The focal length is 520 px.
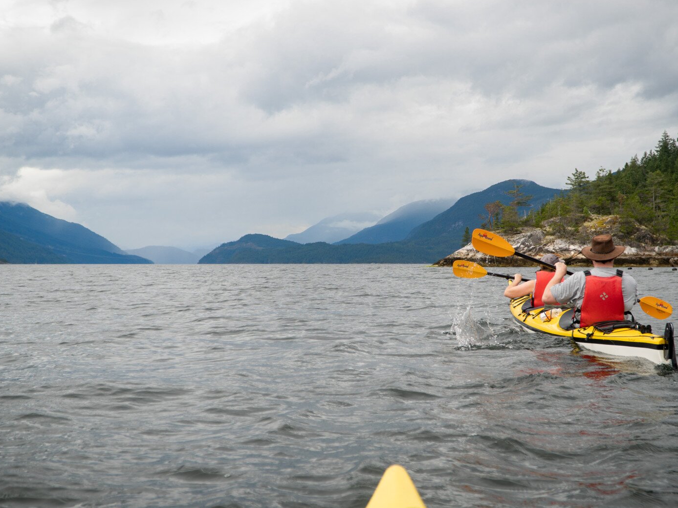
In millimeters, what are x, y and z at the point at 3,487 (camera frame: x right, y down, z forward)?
(-2998, 2099, 4793)

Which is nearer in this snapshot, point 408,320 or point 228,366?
point 228,366

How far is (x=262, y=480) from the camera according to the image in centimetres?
483

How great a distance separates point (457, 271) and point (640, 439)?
36.9 feet

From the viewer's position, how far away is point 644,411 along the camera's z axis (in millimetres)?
6583

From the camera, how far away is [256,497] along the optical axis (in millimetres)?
4482

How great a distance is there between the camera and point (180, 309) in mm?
22587

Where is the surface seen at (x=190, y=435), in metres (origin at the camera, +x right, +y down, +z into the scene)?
(-1.73, 2.13, 6.15)

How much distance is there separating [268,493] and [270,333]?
10.4 m

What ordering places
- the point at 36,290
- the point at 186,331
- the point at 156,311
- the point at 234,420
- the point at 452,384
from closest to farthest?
the point at 234,420 < the point at 452,384 < the point at 186,331 < the point at 156,311 < the point at 36,290

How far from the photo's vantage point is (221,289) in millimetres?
39909

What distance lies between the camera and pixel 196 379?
30.0 ft

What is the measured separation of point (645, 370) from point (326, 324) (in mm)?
9956

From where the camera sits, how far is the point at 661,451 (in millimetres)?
5161

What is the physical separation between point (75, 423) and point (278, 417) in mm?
2541

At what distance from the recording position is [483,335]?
45.6ft

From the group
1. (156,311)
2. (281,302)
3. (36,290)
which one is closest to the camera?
(156,311)

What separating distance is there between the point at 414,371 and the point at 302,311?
1210 centimetres

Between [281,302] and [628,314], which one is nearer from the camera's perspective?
[628,314]

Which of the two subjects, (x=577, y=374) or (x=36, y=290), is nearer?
(x=577, y=374)

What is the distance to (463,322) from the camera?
15913 mm

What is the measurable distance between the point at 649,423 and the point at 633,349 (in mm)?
3812

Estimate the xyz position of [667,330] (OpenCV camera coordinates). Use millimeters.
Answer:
(5821, 1363, 8929)
